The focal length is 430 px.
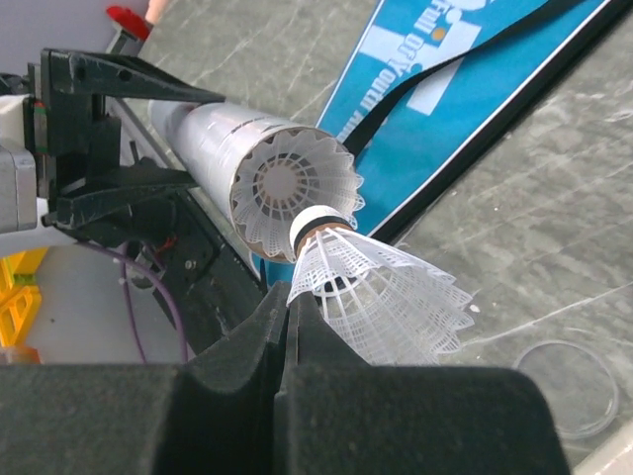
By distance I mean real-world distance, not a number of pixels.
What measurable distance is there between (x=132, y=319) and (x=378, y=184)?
380 millimetres

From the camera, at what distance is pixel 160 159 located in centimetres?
57.5

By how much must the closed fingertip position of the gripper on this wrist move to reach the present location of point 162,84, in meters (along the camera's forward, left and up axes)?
(0.138, 0.096, 0.122)

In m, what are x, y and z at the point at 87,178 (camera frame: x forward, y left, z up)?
(0.305, 0.165, 0.042)

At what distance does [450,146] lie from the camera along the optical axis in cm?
36.0

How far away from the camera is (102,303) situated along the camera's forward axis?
1.986 ft

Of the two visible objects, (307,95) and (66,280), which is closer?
(307,95)

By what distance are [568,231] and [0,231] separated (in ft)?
1.19

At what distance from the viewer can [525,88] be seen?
334 mm

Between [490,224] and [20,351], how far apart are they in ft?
2.27

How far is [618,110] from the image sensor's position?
0.31m

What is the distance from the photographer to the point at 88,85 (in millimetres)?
249

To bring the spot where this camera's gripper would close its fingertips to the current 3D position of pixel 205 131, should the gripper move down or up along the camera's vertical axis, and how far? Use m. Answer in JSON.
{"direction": "up", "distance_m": 0.081}

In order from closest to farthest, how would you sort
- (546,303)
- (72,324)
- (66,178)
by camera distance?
(66,178) < (546,303) < (72,324)

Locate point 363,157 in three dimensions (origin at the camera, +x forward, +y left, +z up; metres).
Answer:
(0.402, -0.044, 0.074)

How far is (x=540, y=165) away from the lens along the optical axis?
0.33 meters

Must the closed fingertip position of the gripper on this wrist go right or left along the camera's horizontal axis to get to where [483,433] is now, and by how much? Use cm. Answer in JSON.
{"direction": "right", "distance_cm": 2.0}

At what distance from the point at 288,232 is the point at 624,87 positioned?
279 millimetres

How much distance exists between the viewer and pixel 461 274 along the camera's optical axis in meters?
0.36

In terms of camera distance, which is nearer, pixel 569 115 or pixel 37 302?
pixel 569 115

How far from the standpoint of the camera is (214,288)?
499mm

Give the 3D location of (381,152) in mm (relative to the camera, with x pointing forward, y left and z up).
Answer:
(392, -59, 77)

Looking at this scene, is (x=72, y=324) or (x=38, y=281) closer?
(x=72, y=324)

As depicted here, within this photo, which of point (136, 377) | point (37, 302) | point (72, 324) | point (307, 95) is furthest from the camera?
point (37, 302)

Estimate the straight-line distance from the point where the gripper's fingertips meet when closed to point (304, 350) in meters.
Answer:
0.07

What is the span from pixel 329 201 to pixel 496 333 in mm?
205

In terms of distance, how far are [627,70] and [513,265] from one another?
161 mm
